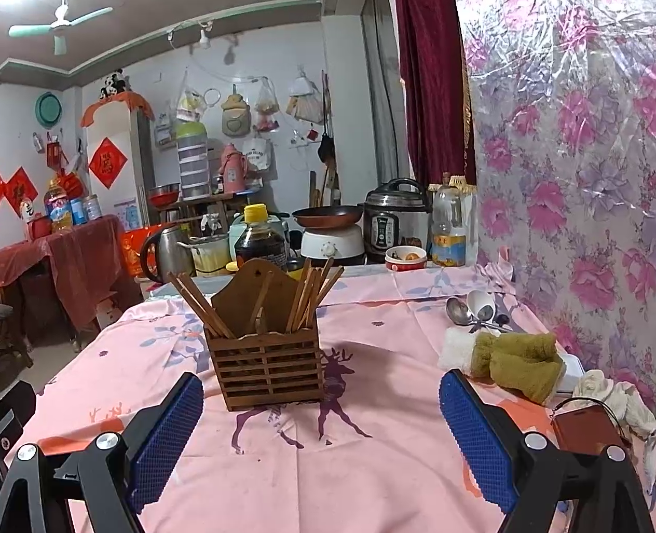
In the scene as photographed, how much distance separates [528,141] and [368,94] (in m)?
2.009

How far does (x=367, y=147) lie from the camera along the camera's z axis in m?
2.334

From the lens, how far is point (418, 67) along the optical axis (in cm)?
106.1

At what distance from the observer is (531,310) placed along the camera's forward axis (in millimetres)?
610

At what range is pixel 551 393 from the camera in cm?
31.4

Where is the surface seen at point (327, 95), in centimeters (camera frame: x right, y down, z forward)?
(0.4, -138.7, 233.0)

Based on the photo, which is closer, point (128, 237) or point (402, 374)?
point (402, 374)

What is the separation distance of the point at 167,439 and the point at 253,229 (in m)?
0.389

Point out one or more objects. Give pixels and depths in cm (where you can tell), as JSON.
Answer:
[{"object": "soy sauce bottle", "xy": [259, 240], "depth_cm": 44.1}, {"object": "table", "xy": [269, 500], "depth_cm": 26.1}, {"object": "brown wallet", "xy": [591, 424]}, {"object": "slatted wooden utensil holder", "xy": [267, 367], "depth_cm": 39.7}]

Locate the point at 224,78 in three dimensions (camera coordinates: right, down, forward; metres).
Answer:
(-0.862, -1.624, 2.285)

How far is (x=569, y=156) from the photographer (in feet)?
1.346

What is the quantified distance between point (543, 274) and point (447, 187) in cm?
39.1

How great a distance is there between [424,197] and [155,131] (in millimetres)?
2446

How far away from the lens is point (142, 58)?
2.100 meters

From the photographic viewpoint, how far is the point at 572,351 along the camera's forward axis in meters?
0.459

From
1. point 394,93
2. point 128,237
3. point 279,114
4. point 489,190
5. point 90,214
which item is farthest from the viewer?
point 279,114

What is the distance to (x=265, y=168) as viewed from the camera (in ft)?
7.965

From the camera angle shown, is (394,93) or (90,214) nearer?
(90,214)
